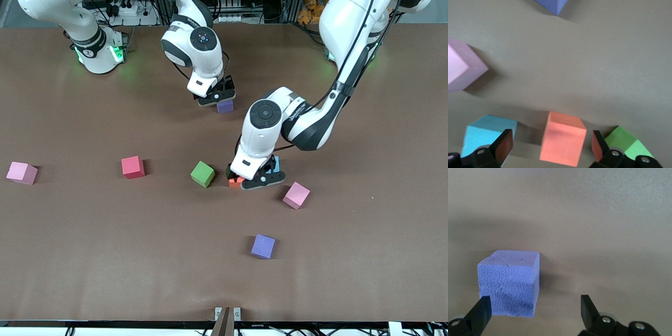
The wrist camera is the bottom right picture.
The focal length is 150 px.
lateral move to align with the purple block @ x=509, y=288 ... 3 cm to the left
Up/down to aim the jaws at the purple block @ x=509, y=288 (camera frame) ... Up
